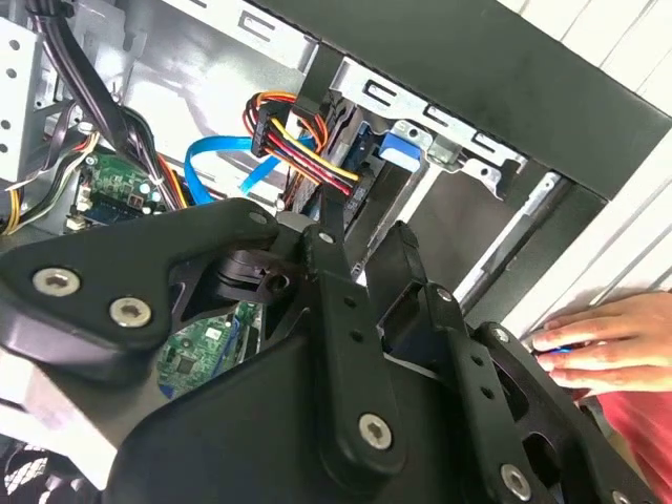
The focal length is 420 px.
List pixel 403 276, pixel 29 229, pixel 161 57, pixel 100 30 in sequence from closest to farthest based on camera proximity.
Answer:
pixel 403 276 → pixel 100 30 → pixel 161 57 → pixel 29 229

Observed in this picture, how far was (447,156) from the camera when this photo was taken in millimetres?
173

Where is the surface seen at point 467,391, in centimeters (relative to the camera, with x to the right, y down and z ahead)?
(2.6, 2.7, 8.1)

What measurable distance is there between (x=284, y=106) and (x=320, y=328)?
12.3 cm

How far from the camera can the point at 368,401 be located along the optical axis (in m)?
0.067

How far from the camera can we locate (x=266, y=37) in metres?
0.138

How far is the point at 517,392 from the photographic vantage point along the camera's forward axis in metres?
0.104

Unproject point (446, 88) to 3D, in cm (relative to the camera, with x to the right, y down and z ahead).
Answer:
(3.9, -5.6, 14.4)

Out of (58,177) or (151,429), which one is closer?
(151,429)

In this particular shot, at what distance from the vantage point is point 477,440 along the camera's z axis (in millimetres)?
70

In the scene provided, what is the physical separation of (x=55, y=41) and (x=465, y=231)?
0.712ft

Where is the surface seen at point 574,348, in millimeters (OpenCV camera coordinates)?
(232, 94, 398)

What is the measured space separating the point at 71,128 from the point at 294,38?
0.209m

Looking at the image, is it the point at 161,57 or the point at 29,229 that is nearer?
the point at 161,57

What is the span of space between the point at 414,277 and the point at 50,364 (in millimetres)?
93

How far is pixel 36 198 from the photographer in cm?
32.8

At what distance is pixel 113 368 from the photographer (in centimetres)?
6.2

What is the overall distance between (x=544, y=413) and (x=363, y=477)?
0.059 meters

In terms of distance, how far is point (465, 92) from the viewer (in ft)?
0.474

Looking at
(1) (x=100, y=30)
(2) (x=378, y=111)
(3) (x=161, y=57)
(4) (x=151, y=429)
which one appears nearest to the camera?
(4) (x=151, y=429)

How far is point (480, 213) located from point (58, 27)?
0.213m

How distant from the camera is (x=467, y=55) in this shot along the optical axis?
139mm

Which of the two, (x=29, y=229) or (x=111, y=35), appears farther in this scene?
(x=29, y=229)
